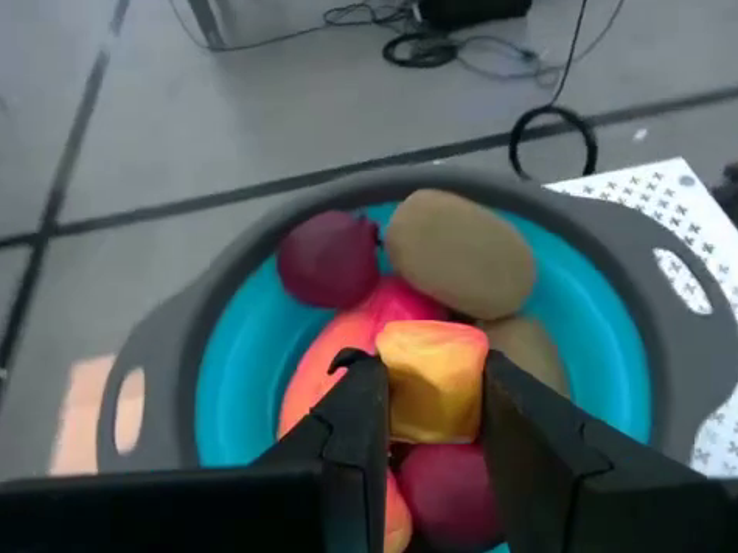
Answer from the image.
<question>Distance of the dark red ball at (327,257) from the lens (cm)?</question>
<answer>22.4cm</answer>
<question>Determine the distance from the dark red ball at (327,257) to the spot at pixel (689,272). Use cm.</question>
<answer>15.4cm</answer>
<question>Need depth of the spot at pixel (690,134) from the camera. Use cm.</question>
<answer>171.5cm</answer>
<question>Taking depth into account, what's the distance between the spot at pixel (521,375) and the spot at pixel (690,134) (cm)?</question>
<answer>202.9cm</answer>
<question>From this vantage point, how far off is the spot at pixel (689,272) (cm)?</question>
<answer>20.5cm</answer>
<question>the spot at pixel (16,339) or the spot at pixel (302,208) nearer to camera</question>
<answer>the spot at pixel (302,208)</answer>
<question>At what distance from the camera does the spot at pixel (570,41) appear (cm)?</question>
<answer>212.7cm</answer>
